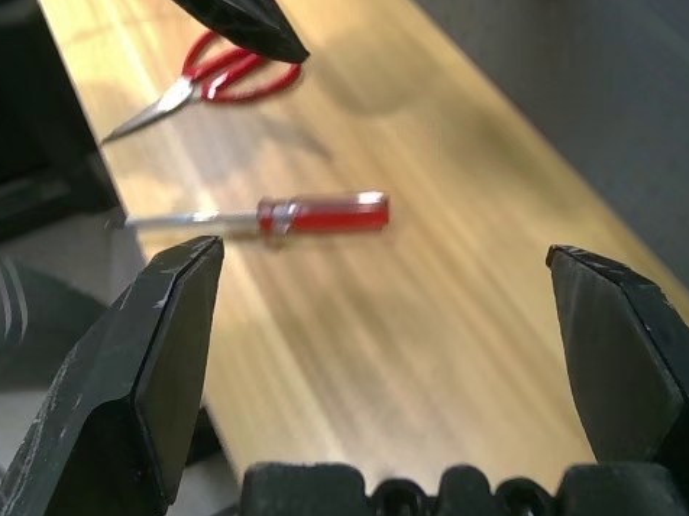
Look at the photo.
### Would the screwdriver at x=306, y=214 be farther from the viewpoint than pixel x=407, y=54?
No.

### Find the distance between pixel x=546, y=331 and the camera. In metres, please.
Approx. 0.358 m.

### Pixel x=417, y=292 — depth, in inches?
Approx. 14.4 in.

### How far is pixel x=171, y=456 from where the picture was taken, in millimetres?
Approx. 93 mm.

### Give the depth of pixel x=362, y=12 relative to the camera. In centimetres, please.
Approx. 49.4 cm.

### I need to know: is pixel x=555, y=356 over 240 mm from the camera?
Yes.

